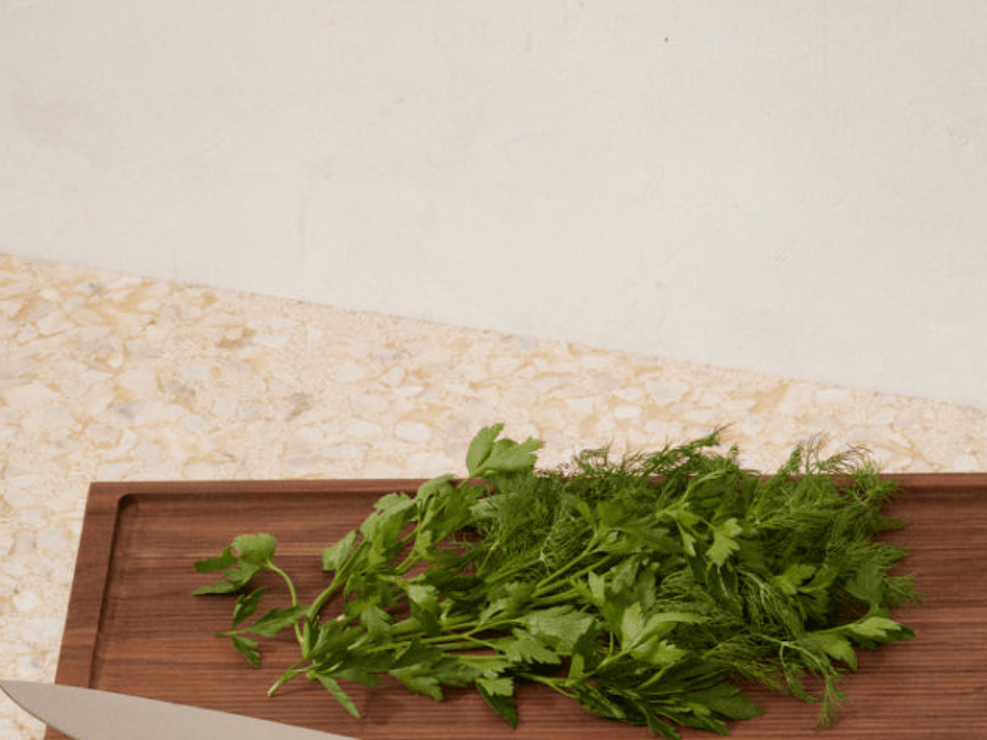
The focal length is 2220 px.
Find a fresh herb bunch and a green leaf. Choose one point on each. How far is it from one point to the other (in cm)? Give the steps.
Fresh herb bunch: pixel (596, 582), depth: about 96.4 cm
Green leaf: pixel (499, 454), depth: about 101.7 cm
Offset across the image: about 7.2 cm
Depth offset = 101.7 - 96.4 = 5.3 cm
Straight-line distance = sqrt(offset across the image^2 + depth offset^2) = sqrt(7.2^2 + 5.3^2) = 8.9 cm
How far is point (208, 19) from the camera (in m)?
1.15
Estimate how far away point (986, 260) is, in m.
1.09
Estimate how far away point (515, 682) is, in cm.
97.7
